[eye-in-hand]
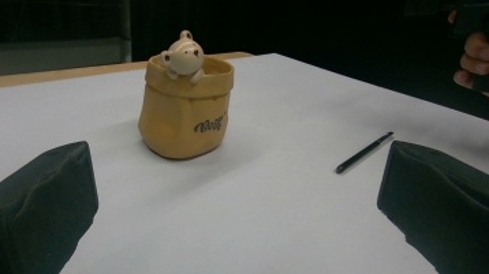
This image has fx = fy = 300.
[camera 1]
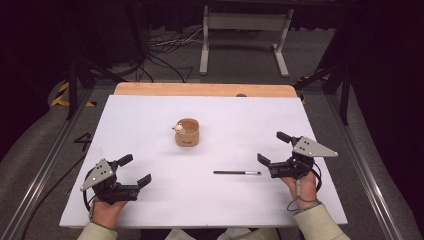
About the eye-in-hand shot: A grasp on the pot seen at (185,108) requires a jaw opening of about 0.073 meters.
